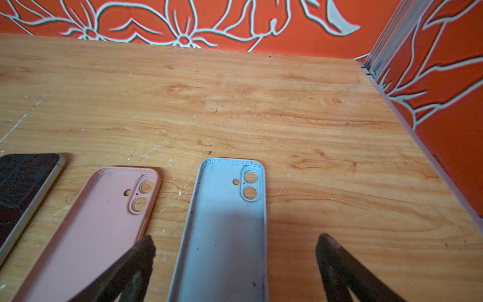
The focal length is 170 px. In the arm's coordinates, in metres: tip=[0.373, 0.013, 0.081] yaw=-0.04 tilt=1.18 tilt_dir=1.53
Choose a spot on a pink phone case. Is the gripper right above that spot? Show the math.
Pink phone case: pixel (103, 225)
Where the gripper would land: (233, 263)
Error right in the picture: about -0.121 m
Error up in the picture: about 0.028 m
Picture right, in the arm's axes = (cos(yaw), sin(yaw)) = (cos(-0.04), sin(-0.04)) = (0.999, -0.040)
Picture up, in the arm's axes = (-sin(yaw), cos(yaw)) = (0.040, 0.999)
Move = error right * picture right + error up * picture up = -0.121 * (0.999, -0.040) + 0.028 * (0.040, 0.999) = (-0.120, 0.033) m
New position = tip + move = (0.373, 0.013) + (-0.120, 0.033) = (0.253, 0.046) m
Distance to move = sqrt((-0.120)^2 + 0.033^2) = 0.124 m
Lined up (within 0.02 m)? 0.124 >= 0.02, so no
